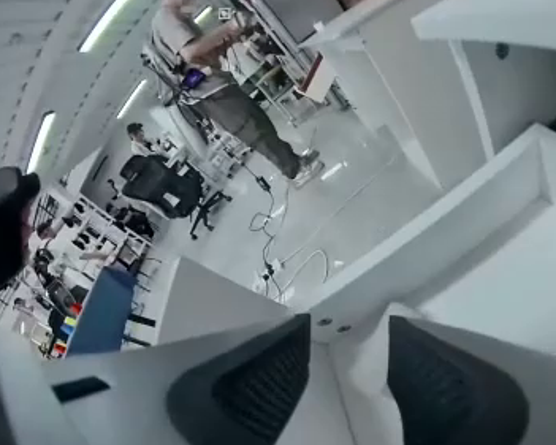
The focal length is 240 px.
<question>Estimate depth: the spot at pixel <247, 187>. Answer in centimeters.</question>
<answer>It's 268.9 cm away.</answer>
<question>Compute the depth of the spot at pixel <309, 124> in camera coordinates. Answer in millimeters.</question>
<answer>Depth: 2538 mm.</answer>
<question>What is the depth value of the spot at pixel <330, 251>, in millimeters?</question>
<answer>Its depth is about 1197 mm.</answer>
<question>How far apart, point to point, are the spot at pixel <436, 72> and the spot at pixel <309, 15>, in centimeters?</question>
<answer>I get 163.0 cm.</answer>
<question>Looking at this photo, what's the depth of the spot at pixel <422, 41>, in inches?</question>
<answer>19.1 in.</answer>
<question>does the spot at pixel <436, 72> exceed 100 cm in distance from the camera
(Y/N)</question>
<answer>N</answer>
